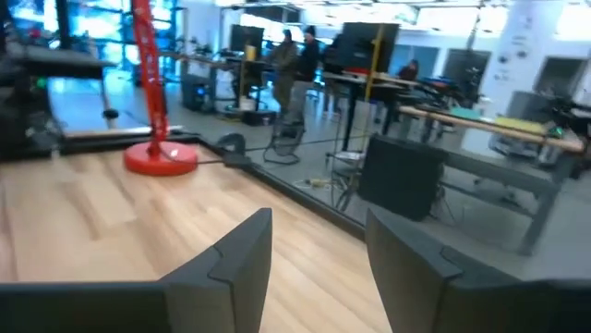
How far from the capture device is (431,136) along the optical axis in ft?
9.774

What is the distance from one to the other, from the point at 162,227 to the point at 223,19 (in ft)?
17.132

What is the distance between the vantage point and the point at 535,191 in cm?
221.7

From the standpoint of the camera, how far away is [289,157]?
3.565 metres

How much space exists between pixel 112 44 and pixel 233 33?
69.13 inches

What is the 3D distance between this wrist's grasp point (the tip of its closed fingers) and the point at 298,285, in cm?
27.6

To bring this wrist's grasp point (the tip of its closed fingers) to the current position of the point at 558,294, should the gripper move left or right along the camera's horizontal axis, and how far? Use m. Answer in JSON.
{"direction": "right", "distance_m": 0.024}

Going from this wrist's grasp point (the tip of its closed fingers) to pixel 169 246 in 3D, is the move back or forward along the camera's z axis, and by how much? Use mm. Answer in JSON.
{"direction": "forward", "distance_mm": 278}

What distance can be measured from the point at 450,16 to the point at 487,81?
45.18 inches

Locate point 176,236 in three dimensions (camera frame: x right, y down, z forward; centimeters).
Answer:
(-16.0, 9.3, 41.1)

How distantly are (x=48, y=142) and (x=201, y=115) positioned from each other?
472.1 centimetres

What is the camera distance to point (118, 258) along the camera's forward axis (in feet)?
1.159

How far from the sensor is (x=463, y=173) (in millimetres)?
3150

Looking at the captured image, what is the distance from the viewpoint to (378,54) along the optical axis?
2.399 meters

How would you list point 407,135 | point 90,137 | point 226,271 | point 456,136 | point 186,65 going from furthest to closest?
1. point 186,65
2. point 456,136
3. point 407,135
4. point 90,137
5. point 226,271

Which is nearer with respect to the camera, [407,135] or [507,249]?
[507,249]

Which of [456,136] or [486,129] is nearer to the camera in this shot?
[486,129]

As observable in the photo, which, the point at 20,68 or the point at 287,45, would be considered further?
the point at 287,45

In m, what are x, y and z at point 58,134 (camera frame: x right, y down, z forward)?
(-0.485, -0.071, 0.613)

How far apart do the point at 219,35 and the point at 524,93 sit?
4.320m

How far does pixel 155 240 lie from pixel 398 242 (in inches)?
15.30

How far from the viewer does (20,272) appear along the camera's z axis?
313mm

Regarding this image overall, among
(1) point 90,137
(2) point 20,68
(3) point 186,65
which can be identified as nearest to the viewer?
(2) point 20,68

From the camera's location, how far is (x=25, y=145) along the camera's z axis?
0.563 m

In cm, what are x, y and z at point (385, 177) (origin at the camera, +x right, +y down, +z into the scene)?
(79.1, 7.1, 255.8)

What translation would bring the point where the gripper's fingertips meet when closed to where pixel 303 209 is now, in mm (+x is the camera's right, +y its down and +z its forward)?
(8, 55, 434)

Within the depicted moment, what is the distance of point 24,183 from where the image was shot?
1.589 ft
